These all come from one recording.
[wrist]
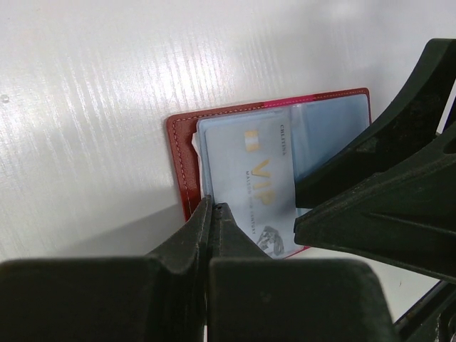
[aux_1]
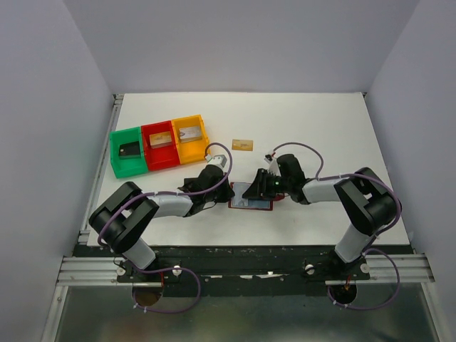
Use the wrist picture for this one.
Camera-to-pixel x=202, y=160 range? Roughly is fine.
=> About 6 in.
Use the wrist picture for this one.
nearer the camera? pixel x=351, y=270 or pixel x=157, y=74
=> Pixel x=351, y=270, I think.
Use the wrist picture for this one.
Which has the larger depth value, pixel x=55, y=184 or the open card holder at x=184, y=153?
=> The open card holder at x=184, y=153, by depth.
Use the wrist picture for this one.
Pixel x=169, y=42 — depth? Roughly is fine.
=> Around 5 in.
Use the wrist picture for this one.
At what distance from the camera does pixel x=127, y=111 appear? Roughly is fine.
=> 5 in from the camera.
